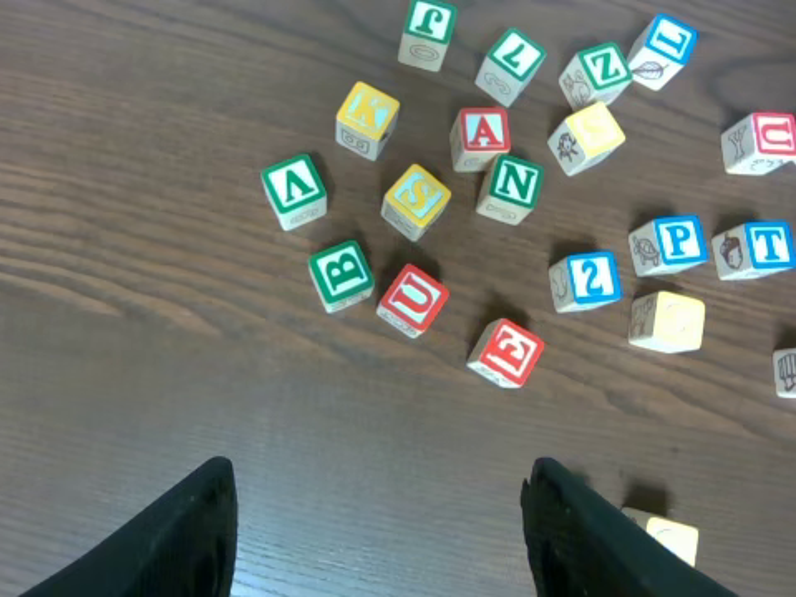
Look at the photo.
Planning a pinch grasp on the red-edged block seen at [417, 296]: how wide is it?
3.0 centimetres.
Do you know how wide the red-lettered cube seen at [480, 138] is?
3.7 centimetres.
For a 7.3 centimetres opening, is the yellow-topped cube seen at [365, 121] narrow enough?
Yes.
